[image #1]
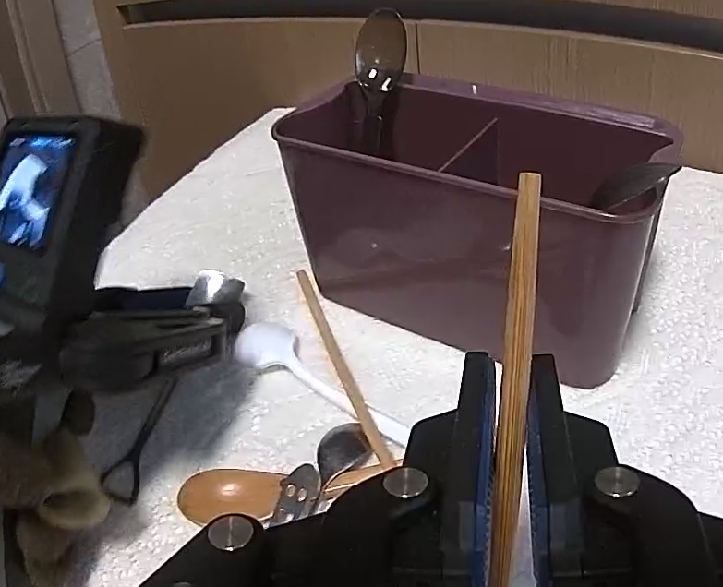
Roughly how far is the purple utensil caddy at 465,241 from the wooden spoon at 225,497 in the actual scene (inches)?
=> That's roughly 6.2 inches.
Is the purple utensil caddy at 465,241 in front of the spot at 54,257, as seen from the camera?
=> no
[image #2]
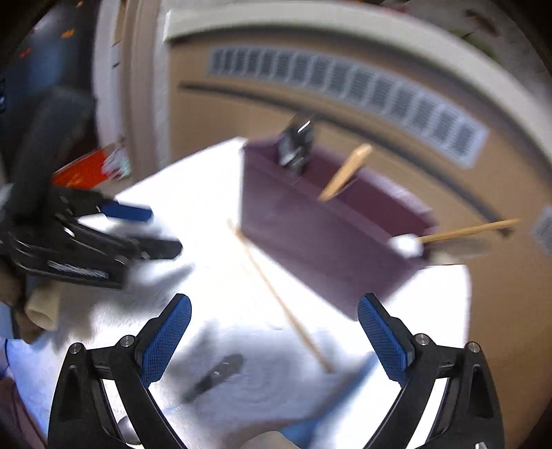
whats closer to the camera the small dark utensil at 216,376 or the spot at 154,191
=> The small dark utensil at 216,376 is closer.
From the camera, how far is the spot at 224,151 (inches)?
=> I'd estimate 15.5 inches.
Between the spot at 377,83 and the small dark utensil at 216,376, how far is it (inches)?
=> It's about 16.6 inches.
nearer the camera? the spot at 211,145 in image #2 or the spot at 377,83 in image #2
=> It's the spot at 377,83 in image #2.
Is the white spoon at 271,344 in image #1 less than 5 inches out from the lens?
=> no
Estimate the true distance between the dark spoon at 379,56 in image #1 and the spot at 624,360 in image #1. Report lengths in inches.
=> It comes to 8.3 inches.
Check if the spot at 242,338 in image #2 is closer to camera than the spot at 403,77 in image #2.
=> yes
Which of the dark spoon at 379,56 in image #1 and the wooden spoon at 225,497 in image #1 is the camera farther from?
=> The dark spoon is more distant.
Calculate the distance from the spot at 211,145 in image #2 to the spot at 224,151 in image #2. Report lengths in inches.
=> That's roughly 6.9 inches.
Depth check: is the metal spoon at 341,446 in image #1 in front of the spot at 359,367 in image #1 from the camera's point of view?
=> yes
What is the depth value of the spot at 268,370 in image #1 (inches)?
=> About 12.0 inches from the camera.
